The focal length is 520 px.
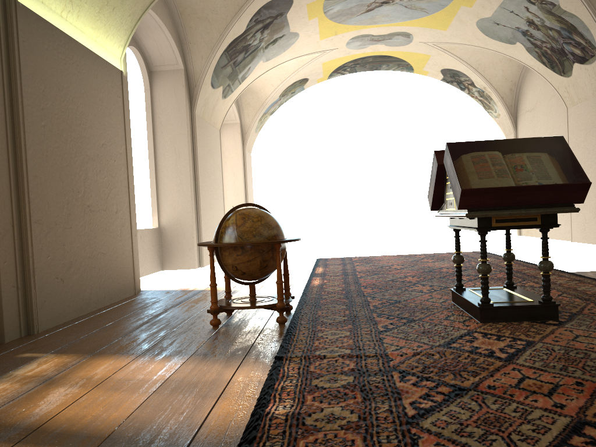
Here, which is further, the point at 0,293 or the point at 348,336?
the point at 0,293

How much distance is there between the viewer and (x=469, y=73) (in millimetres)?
20235

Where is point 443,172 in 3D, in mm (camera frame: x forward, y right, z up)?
(6295, 1771, 747)

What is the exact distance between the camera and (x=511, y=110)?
20690mm

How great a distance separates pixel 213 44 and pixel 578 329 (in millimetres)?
11171

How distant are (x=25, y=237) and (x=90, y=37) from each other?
3.61 metres

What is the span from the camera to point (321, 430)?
2920 mm

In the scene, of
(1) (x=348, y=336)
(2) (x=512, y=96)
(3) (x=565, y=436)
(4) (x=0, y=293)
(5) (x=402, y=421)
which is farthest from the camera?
(2) (x=512, y=96)

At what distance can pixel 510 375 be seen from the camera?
3.72 metres

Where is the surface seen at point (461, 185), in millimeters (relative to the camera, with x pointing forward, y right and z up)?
(5162, 1639, 485)

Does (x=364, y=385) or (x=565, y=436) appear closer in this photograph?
(x=565, y=436)

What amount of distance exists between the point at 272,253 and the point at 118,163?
4157mm

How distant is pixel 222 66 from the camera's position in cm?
1430

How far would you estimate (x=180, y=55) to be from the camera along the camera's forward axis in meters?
13.1

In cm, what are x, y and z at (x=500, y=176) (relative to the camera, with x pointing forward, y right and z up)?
(521, 204, 58)

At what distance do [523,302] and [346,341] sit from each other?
2.03 m

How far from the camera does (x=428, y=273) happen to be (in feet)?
32.6

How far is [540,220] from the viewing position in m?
5.33

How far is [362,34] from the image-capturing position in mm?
18013

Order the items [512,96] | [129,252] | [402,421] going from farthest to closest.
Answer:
[512,96] → [129,252] → [402,421]

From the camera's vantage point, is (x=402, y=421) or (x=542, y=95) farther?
(x=542, y=95)

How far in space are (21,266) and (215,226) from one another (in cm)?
965

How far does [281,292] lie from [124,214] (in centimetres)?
424
